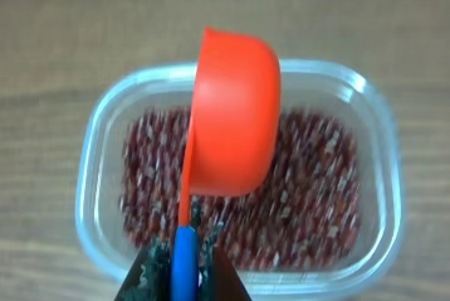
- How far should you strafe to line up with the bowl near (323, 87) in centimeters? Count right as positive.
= +7
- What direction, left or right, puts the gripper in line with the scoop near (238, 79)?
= right
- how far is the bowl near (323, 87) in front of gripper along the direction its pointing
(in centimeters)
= 14
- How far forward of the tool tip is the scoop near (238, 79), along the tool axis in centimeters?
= 5
